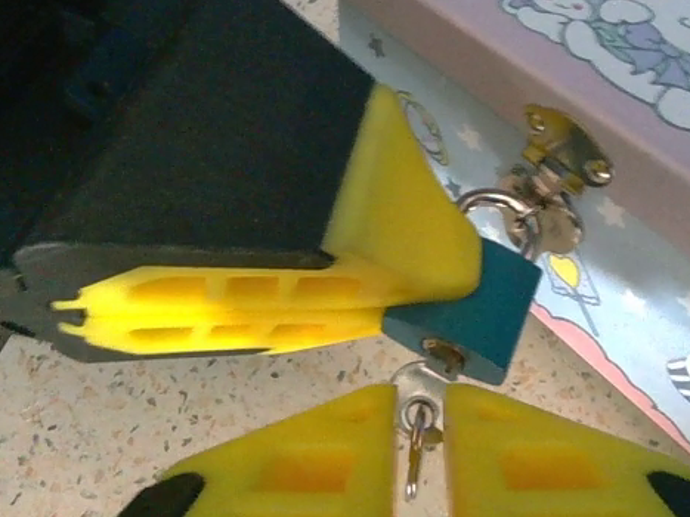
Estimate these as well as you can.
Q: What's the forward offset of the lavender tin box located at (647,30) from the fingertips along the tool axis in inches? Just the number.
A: 2.3
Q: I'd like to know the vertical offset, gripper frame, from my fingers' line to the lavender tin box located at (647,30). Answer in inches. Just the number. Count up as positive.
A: 2.0
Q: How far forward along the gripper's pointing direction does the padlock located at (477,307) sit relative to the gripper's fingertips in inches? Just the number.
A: 0.7
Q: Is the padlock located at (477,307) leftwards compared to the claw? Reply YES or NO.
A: NO
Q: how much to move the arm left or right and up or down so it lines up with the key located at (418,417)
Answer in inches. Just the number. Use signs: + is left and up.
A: (0.0, -0.5)
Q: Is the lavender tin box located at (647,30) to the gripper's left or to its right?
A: right
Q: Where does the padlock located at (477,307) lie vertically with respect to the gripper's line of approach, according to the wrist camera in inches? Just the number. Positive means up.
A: 0.3
